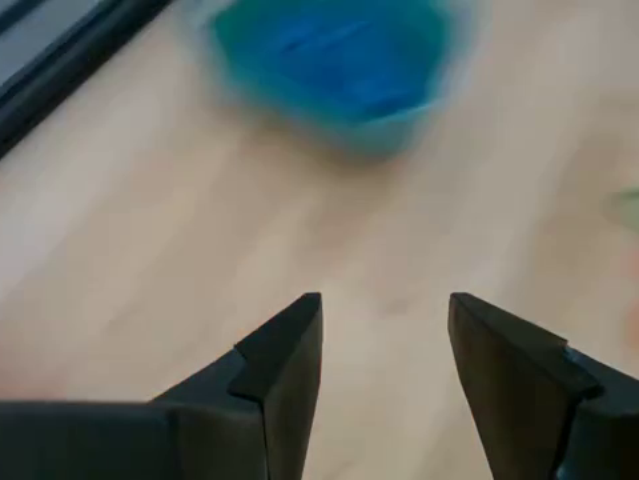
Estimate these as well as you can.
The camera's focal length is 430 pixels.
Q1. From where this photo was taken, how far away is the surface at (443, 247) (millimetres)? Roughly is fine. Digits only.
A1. 259

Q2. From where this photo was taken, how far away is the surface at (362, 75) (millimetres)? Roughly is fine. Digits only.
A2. 264

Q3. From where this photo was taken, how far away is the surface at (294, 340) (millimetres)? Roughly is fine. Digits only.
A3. 78

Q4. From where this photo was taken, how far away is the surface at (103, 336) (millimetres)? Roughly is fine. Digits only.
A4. 234

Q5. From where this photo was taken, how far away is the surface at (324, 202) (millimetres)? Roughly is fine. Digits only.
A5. 268

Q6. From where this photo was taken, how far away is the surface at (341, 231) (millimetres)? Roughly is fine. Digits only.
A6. 261

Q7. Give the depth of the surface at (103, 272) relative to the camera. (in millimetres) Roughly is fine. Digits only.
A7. 247

